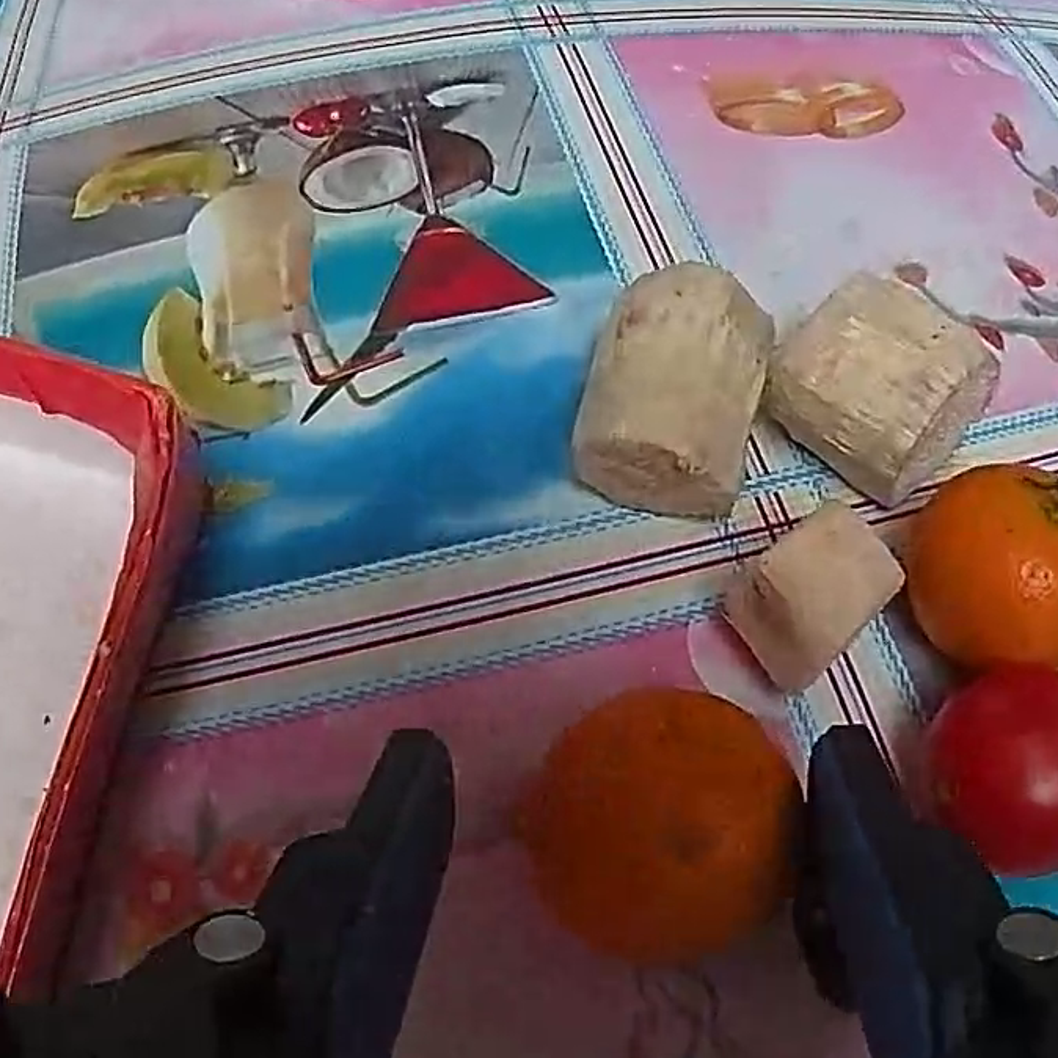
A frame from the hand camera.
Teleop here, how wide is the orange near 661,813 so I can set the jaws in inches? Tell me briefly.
Edge to edge, the orange near 661,813 spans 1.4 in.
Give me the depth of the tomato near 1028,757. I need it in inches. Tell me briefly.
The distance from the camera to the tomato near 1028,757 is 4.8 in.
